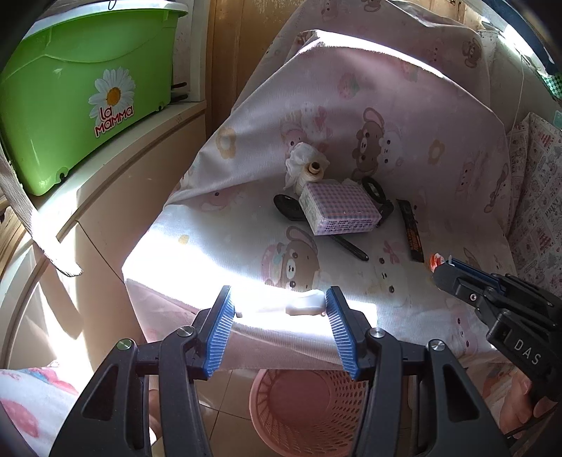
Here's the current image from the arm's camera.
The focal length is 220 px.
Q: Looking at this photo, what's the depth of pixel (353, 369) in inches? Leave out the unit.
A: 2.6
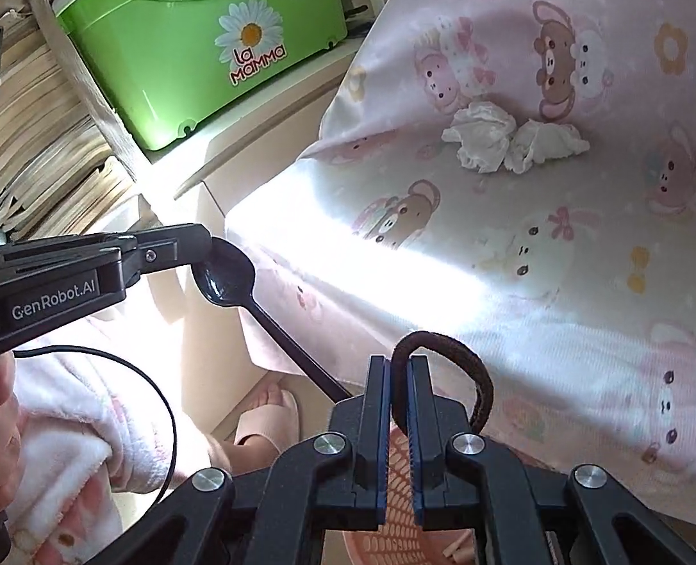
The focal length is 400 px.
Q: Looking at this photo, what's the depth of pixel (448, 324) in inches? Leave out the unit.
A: 7.8
